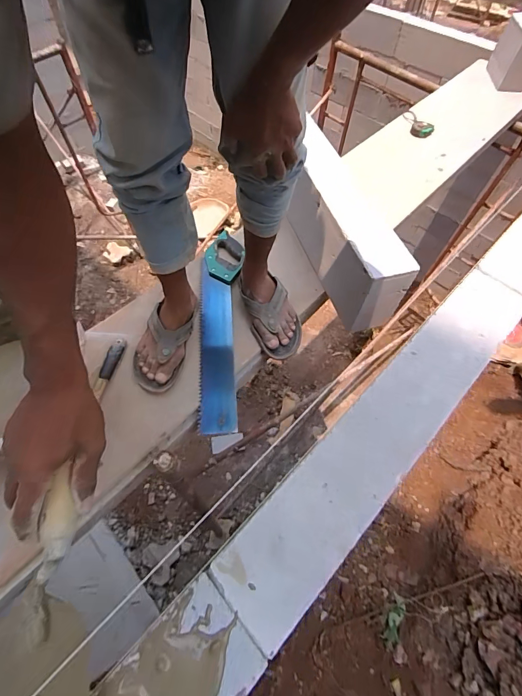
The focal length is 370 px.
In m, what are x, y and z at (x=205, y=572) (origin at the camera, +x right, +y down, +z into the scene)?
(-0.059, 0.227, 0.422)

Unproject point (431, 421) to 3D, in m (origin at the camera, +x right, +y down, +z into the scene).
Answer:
(0.221, 0.088, 0.505)

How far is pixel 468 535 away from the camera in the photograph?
180.4 centimetres

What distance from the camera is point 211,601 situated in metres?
0.412

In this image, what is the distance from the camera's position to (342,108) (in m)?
2.362

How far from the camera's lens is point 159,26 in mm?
366

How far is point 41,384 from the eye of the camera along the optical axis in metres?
0.327

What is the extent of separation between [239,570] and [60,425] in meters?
0.239

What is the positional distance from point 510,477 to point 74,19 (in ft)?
7.408

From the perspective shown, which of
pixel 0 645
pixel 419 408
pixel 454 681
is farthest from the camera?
pixel 454 681

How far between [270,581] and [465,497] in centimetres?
189.8

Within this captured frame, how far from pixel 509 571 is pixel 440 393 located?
1547 mm

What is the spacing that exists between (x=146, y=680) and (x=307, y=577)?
6.65 inches

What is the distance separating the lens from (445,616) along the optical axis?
1.651 meters

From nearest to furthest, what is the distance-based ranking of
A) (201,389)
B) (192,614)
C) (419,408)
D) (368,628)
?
(192,614) < (419,408) < (201,389) < (368,628)

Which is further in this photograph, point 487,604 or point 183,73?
point 487,604

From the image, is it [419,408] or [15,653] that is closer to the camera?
[15,653]

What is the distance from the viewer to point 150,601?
1.871 metres

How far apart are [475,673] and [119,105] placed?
2.012 meters

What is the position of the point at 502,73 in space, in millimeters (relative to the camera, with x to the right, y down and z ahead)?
(931, -1065, 1291)

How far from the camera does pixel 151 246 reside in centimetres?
62.0

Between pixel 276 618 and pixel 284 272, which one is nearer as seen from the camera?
pixel 276 618

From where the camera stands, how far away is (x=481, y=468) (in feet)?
6.651
